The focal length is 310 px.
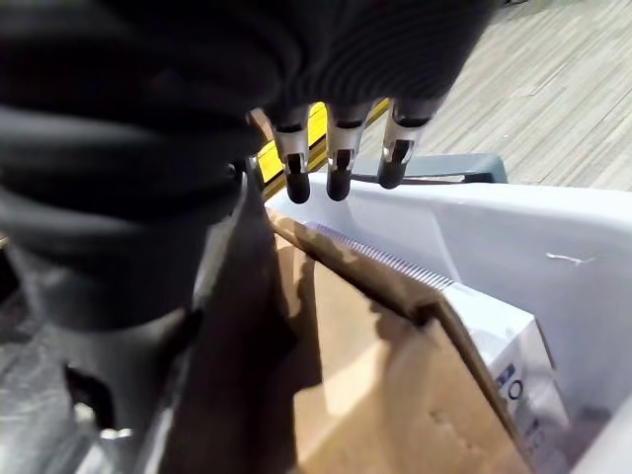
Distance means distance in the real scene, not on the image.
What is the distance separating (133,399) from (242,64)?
9.7 centimetres

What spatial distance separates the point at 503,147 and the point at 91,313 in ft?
3.545

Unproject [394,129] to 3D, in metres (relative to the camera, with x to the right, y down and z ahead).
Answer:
(0.036, -0.048, 0.121)

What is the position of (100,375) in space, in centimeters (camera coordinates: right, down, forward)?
(-5.6, 3.4, 8.6)

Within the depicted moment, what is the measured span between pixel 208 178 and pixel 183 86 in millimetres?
22

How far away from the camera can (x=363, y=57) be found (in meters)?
0.081

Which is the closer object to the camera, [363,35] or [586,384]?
[363,35]

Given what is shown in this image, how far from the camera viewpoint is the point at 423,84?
0.091 m

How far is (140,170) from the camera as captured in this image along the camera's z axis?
0.071 m

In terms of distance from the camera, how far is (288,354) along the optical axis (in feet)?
0.549

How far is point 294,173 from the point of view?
0.586ft

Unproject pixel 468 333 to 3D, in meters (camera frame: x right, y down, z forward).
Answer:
(0.086, 0.042, 0.160)

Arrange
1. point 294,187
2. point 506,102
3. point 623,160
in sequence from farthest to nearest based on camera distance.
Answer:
1. point 506,102
2. point 623,160
3. point 294,187

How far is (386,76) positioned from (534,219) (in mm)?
182

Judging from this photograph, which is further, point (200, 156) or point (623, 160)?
point (623, 160)

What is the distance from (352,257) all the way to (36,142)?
0.462ft

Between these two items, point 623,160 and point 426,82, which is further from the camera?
point 623,160

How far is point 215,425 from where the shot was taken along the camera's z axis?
0.099 meters

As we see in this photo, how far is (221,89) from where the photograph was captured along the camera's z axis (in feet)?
0.255

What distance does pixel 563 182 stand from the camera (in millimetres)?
700

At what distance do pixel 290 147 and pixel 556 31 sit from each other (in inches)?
65.37

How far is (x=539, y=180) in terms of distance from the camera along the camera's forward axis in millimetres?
743

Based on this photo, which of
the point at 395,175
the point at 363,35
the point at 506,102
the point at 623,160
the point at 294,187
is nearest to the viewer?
the point at 363,35
